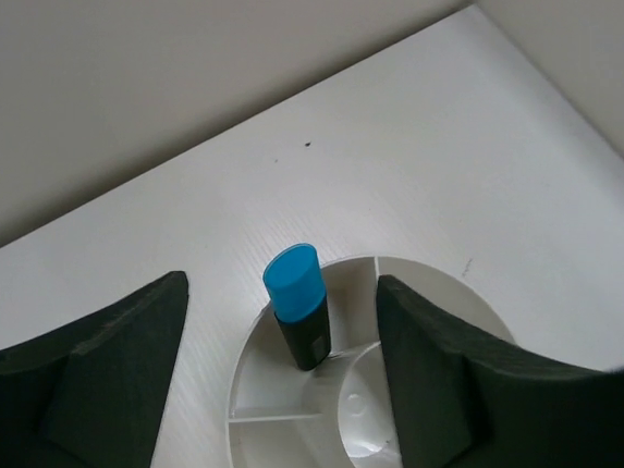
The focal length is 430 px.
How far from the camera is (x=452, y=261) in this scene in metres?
0.322

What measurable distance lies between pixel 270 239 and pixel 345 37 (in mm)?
173

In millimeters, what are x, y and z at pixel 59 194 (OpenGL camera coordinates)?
(-173, 27, -283)

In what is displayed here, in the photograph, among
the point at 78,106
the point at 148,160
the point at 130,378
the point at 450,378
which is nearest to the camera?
the point at 450,378

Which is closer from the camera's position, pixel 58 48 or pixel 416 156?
pixel 58 48

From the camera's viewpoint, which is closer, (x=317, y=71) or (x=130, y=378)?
(x=130, y=378)

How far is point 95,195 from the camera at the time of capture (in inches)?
12.21

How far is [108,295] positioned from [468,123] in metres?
0.313

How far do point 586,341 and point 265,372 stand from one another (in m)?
0.237

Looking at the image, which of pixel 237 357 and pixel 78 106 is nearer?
pixel 78 106

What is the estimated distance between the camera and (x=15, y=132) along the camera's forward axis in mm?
215

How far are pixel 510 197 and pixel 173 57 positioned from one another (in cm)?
27.2

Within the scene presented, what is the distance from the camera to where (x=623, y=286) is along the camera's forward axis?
337mm

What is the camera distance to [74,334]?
0.285 ft

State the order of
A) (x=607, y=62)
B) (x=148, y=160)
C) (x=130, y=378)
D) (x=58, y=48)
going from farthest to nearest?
(x=607, y=62), (x=148, y=160), (x=58, y=48), (x=130, y=378)

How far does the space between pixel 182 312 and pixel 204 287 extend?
0.477 ft

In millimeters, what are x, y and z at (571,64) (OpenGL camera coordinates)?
(222, 145, -370)

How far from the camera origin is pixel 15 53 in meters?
0.179

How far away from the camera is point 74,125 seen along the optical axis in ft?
0.778

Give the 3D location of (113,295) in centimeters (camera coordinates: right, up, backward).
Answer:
(-13.1, -4.1, -27.6)

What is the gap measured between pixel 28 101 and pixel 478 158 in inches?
12.49

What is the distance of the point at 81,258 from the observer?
0.922 feet

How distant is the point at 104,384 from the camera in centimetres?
8.6
